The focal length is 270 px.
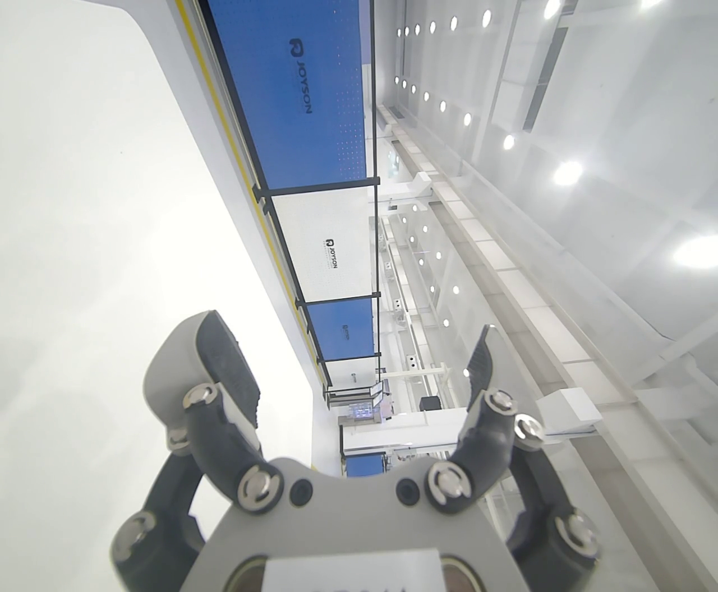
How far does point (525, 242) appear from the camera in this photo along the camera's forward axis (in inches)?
156.60

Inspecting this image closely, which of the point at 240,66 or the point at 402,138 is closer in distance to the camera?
the point at 240,66

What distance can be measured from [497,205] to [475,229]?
0.509m

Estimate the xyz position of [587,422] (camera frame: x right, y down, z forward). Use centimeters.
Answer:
(267.1, 125.6, 286.2)

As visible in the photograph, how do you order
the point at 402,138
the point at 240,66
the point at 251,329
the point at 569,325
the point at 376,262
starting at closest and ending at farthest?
1. the point at 251,329
2. the point at 240,66
3. the point at 376,262
4. the point at 569,325
5. the point at 402,138

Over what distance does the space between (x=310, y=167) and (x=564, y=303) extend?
374.8 centimetres

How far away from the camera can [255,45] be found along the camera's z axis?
1494 millimetres

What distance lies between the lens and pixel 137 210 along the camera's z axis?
0.234 m

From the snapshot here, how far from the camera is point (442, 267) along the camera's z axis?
604.4 centimetres

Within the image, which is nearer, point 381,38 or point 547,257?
point 547,257

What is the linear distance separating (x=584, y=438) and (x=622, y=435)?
0.609 meters

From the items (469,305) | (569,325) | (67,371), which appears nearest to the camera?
(67,371)

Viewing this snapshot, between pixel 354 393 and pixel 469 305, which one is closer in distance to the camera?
pixel 354 393

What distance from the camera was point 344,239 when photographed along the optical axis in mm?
2371

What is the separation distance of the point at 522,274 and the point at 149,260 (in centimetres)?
487.9

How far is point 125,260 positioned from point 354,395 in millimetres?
4147

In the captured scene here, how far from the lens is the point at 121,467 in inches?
8.07

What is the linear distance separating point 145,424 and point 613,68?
14.574ft

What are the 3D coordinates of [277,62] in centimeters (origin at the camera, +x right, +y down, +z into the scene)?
(-48.5, -155.9, 155.4)

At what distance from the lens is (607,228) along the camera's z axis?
2.795m

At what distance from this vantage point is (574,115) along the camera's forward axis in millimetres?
2915

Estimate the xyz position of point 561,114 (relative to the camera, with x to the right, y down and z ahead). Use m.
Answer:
(2.548, -2.453, 3.054)

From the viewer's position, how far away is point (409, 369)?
5.760m
